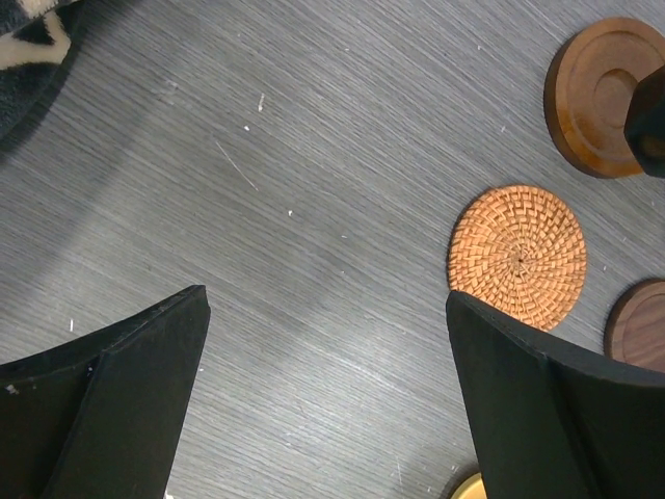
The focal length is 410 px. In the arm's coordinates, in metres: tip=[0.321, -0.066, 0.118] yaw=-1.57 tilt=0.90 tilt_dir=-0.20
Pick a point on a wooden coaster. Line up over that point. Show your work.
Wooden coaster: pixel (596, 70)
Going straight down, the gripper lands at: (287, 276)
Error right in the picture ≈ 0.209 m
Error up in the picture ≈ 0.142 m
Picture right, in the arm's axes = (cos(yaw), sin(yaw)) = (cos(-1.57), sin(-1.57)) = (0.001, -1.000)
Picture up, in the arm's axes = (-sin(yaw), cos(yaw)) = (1.000, 0.001)
Move = error right * picture right + error up * picture up = 0.209 * (0.001, -1.000) + 0.142 * (1.000, 0.001) = (0.142, -0.209) m
Target = tip + move = (0.321, -0.066) + (0.142, -0.209) = (0.463, -0.275) m
Length of the move = sqrt(0.142^2 + (-0.209)^2) = 0.253 m
Already lined up (within 0.02 m)? 0.253 >= 0.02, so no
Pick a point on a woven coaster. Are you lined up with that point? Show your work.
Woven coaster: pixel (517, 250)
Going straight down, the gripper lands at: (287, 276)
Error right in the picture ≈ 0.155 m
Error up in the picture ≈ 0.017 m
Picture right, in the arm's axes = (cos(yaw), sin(yaw)) = (cos(-1.57), sin(-1.57)) = (0.001, -1.000)
Picture up, in the arm's axes = (-sin(yaw), cos(yaw)) = (1.000, 0.001)
Move = error right * picture right + error up * picture up = 0.155 * (0.001, -1.000) + 0.017 * (1.000, 0.001) = (0.017, -0.155) m
Target = tip + move = (0.321, -0.066) + (0.017, -0.155) = (0.338, -0.221) m
Length of the move = sqrt(0.017^2 + (-0.155)^2) = 0.156 m
Lined up (within 0.02 m)? 0.156 >= 0.02, so no
